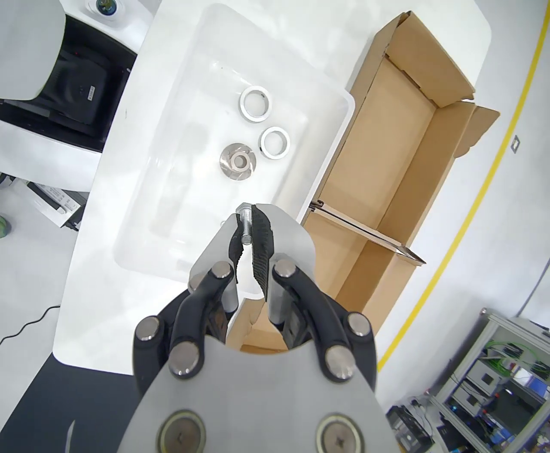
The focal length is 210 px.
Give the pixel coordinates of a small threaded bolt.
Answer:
(245,225)

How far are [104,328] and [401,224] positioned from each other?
57.6 cm

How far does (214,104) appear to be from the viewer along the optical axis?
29.3 centimetres

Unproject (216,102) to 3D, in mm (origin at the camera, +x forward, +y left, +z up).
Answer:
(293, 67, 169)

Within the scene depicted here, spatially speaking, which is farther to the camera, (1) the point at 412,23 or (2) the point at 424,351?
(2) the point at 424,351

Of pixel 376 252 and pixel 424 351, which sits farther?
pixel 424 351

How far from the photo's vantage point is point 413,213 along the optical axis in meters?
0.394

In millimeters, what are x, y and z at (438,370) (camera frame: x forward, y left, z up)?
(2080, -1941, -1652)

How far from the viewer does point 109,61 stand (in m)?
0.552

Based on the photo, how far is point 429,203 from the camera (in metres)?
0.387

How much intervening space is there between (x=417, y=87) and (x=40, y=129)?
0.907 meters

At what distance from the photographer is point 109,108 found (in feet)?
1.973

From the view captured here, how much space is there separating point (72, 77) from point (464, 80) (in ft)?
3.002

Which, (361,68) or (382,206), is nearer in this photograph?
(361,68)

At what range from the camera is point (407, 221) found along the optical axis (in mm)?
399

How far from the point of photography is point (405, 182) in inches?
16.41

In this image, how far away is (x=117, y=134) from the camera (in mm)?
270

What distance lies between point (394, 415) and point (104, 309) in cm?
304.9
